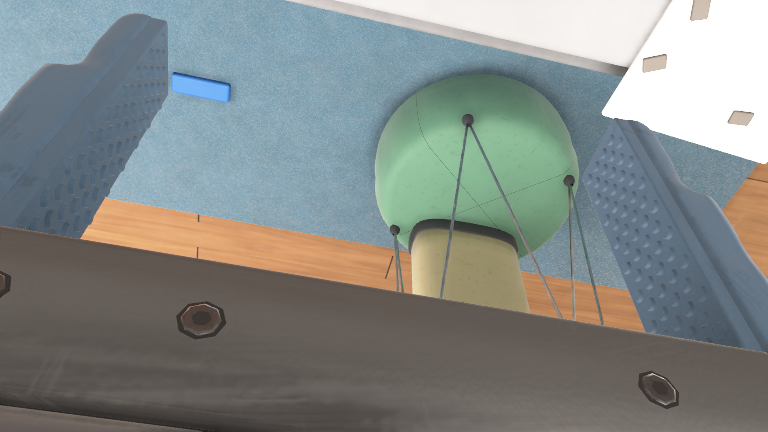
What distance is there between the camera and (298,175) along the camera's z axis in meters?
1.724

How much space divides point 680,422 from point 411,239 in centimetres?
147.8

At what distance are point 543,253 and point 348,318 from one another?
6.299 ft

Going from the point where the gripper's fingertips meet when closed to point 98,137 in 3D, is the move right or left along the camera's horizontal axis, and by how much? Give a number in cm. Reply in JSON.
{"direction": "left", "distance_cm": 5.3}

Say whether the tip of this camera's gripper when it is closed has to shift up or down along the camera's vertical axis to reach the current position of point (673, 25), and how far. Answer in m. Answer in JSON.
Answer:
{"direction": "up", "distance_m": 0.181}

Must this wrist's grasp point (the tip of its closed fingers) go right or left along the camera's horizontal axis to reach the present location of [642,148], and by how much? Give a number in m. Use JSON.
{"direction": "right", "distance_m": 0.059}

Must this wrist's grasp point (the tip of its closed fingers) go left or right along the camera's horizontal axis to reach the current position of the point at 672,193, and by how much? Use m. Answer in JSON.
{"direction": "right", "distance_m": 0.059}

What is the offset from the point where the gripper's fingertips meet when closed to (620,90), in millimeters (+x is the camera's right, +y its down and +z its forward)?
(277, -120, 549)

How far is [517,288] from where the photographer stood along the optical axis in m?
1.413

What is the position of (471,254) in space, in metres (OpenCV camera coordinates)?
(0.216, 0.095, 1.457)

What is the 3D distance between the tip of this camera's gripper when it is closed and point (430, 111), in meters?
1.288

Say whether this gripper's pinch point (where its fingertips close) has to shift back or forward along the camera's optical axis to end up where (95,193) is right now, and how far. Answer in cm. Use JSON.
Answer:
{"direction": "back", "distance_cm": 4.1}

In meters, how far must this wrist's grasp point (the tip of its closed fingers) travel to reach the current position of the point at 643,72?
0.621

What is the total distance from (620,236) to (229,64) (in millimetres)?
1488

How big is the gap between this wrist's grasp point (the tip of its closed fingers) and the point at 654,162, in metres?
0.064

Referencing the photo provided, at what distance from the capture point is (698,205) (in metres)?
0.124

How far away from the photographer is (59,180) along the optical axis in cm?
9.3

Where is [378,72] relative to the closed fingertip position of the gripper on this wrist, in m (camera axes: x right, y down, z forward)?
(-0.016, -0.338, 1.360)

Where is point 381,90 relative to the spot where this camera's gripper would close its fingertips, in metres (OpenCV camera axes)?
(-0.009, -0.299, 1.392)

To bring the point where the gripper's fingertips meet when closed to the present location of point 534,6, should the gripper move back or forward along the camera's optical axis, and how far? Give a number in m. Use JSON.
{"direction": "forward", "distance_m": 0.494}
